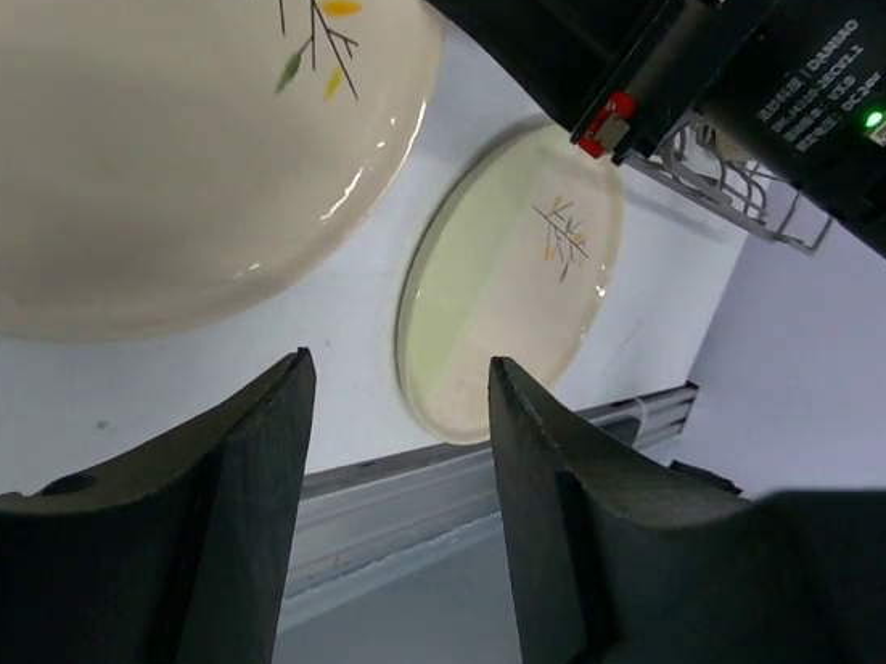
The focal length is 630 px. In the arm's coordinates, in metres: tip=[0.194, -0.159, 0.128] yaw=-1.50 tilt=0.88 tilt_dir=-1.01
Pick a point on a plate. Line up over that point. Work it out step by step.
Plate: at (171, 94)
Spot straight below the gripper: (185, 236)
Error right in the picture: about 0.002 m
Error up in the picture: about 0.048 m
Picture right, in the arm's axes = (cos(yaw), sin(yaw)) = (cos(-1.50), sin(-1.50)) = (0.071, -0.997)
Picture up, in the arm's axes = (-sin(yaw), cos(yaw)) = (0.997, 0.071)
Move = error right * picture right + error up * picture up = 0.002 * (0.071, -0.997) + 0.048 * (0.997, 0.071) = (0.048, 0.001) m
New position = tip + move = (0.194, -0.159) + (0.048, 0.001) = (0.242, -0.158) m
Distance to move = sqrt(0.048^2 + 0.001^2) = 0.048 m
Lined up to begin with (within 0.02 m)? 0.048 >= 0.02, so no
